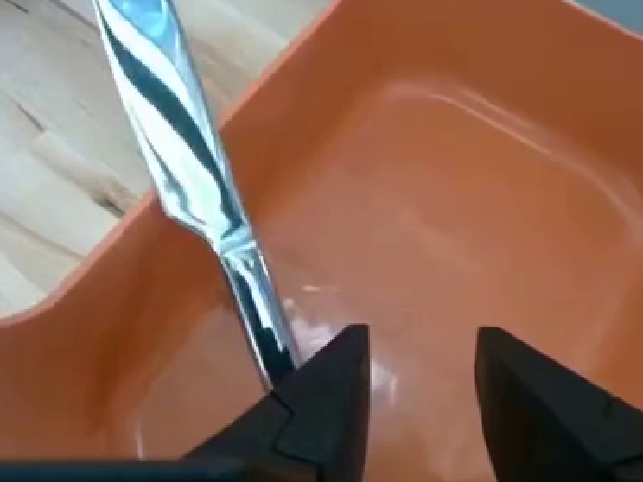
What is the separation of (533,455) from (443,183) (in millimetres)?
139

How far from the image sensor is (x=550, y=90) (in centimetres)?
19.0

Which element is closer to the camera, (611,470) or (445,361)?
(611,470)

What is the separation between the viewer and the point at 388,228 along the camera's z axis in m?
0.195

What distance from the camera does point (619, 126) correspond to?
0.593ft

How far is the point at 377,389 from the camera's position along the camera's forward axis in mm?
173

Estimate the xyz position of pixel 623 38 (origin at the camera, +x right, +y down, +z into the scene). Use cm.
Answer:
(9.1, -6.1, 16.2)

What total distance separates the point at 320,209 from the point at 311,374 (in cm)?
12.1

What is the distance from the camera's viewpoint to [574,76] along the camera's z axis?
0.180 m

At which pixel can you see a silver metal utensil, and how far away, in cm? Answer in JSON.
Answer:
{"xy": [173, 113], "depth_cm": 12.8}

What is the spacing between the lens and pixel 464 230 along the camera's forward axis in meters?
0.193

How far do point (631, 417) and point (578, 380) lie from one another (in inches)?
0.45

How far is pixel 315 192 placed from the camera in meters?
0.200

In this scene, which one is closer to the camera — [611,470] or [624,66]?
[611,470]

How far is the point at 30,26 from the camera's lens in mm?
240

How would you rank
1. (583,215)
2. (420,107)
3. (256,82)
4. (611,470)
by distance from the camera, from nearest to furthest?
1. (611,470)
2. (256,82)
3. (583,215)
4. (420,107)

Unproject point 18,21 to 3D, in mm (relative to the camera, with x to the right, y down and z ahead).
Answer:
(-122, -89, 241)
